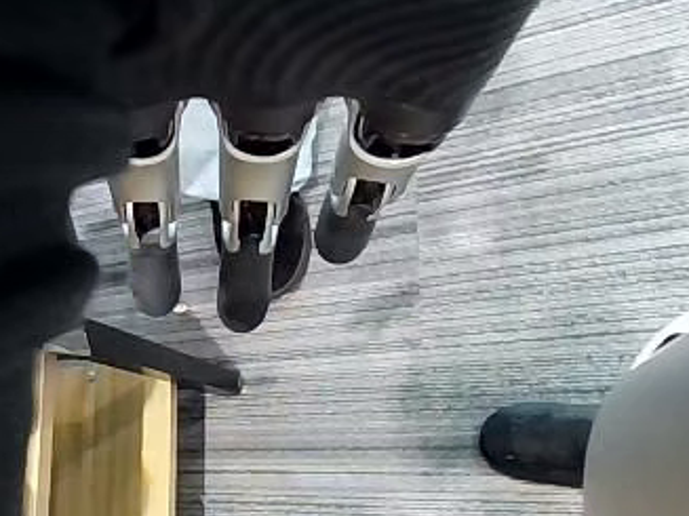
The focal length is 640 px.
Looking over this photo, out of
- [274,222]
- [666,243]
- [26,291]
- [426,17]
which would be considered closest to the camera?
[26,291]

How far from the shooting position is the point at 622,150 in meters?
0.61

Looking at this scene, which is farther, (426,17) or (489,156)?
(489,156)

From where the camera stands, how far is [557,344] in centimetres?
57.6

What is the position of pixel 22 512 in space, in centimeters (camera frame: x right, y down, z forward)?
(-3.3, 2.7, 5.9)

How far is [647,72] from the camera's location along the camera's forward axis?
620 mm

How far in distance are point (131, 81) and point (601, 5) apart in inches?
25.96

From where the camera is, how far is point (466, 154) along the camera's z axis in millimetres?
641

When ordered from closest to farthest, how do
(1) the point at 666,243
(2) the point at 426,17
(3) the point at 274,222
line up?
1. (2) the point at 426,17
2. (3) the point at 274,222
3. (1) the point at 666,243

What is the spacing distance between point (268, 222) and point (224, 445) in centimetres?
53.1

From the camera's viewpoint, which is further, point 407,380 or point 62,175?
point 407,380

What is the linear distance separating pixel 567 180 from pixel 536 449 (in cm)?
23.1

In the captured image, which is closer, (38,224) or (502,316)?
(38,224)

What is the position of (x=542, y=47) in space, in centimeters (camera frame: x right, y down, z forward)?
(16.8, -18.4, 65.1)

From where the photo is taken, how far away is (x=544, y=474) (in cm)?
54.1

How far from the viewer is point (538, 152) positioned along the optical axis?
0.62 metres

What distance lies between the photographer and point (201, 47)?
6.9 centimetres

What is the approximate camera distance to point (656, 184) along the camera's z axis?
59.3 centimetres

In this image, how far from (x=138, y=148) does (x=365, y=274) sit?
1.748 feet

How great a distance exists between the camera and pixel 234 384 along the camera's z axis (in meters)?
0.63

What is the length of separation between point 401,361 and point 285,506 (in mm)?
178

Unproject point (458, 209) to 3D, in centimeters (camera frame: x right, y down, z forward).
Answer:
(9.8, -4.2, 63.0)
